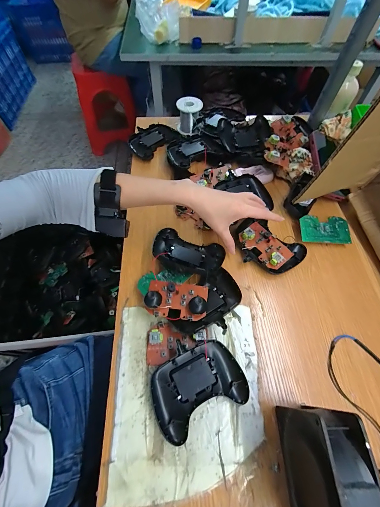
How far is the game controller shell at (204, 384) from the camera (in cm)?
30.7
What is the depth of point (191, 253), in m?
0.377
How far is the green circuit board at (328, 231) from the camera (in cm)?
43.2
